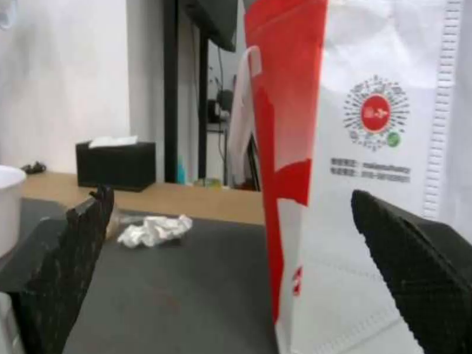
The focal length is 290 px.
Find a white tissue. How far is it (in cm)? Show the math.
Location: (157, 230)
Edge pixels: (122, 233), (189, 229)
Size in pixels = √((189 - 122)² + (233 - 229)²) = 67 px
Real size ≈ 12.5 cm
Depth = focal length × real size / size in pixels = 290 × 12.5 / 67 = 54.1 cm
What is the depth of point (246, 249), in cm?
51.7
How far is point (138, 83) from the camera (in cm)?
101.1
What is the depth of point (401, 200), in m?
0.216
